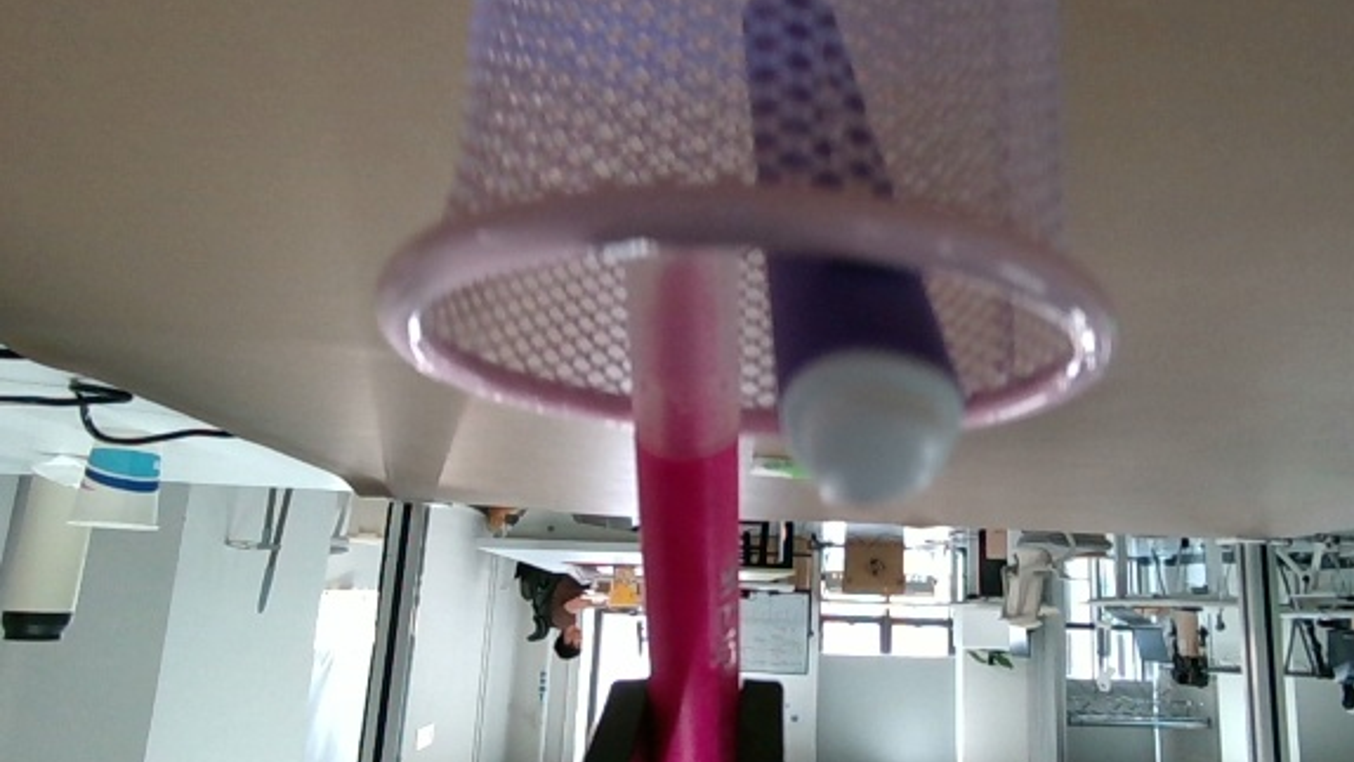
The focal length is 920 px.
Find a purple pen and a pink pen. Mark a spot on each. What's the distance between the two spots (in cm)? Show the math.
Purple pen: at (845, 284), depth ≈ 8.5 cm
Pink pen: at (692, 612), depth ≈ 13.2 cm
Gap across the image ≈ 4.5 cm
Depth gap = 13.2 − 8.5 = 4.7 cm
Total distance = √(gap across the image² + depth gap²) = √(4.5² + 4.7²) = 6.5 cm
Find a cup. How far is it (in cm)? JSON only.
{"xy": [944, 140], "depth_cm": 9.4}
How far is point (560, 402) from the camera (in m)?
0.144
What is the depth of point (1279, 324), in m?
0.390
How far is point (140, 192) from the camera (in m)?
0.308
